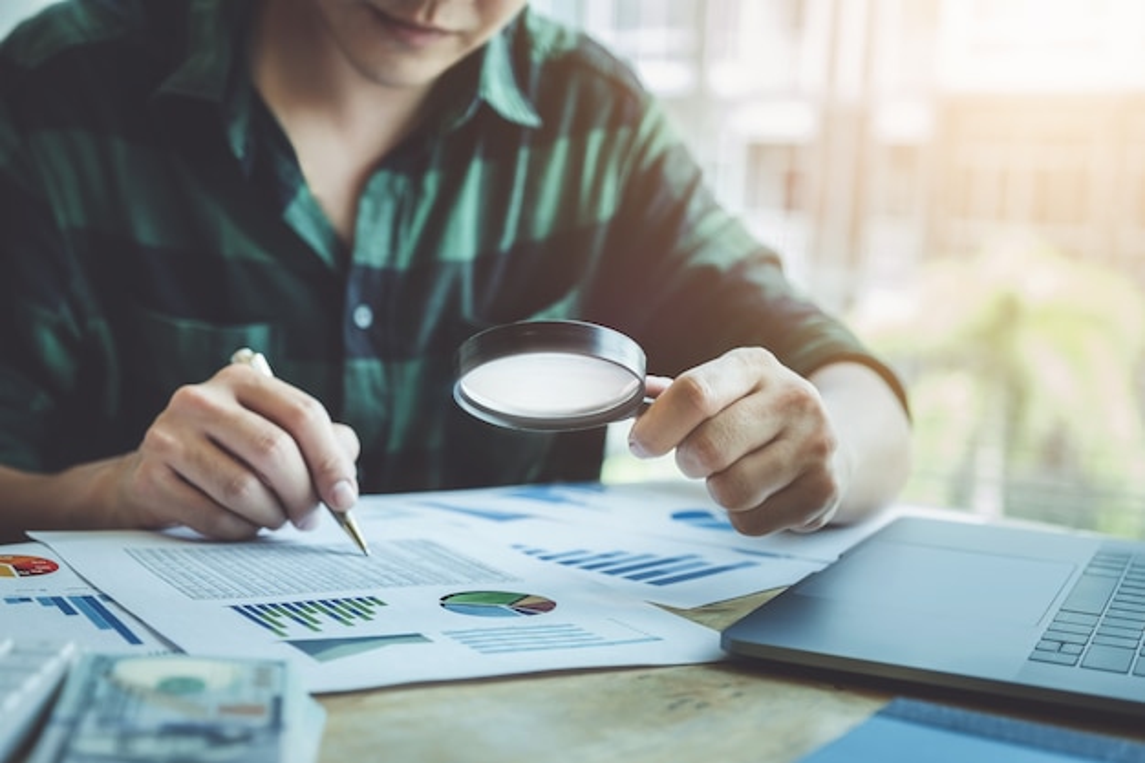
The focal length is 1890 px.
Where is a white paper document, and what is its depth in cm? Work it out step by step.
Pixel: (377, 604)
Edges: (37, 533), (717, 637)
Span in the image = sqrt((717 - 37)^2 + (637 - 533)^2) = 688 px
Physical span: about 32.5 cm
Distance from the camera = focal length * physical span / span in the image = 1890 * 32.5 / 688 = 89.3 cm
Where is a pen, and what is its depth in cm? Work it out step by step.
Pixel: (335, 515)
Edges: (244, 348), (366, 555)
Span in the image = sqrt((366 - 244)^2 + (555 - 348)^2) = 240 px
Physical span: about 13.5 cm
Distance from the camera = focal length * physical span / span in the image = 1890 * 13.5 / 240 = 106.3 cm
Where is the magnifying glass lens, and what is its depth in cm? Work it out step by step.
Pixel: (549, 376)
Edges: (458, 376), (642, 376)
Span in the image = 642 - 458 = 184 px
Physical span: about 9.1 cm
Distance from the camera = focal length * physical span / span in the image = 1890 * 9.1 / 184 = 93.5 cm
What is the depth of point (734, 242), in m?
1.40
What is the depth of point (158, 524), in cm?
103.1
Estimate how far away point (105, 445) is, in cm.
133.1
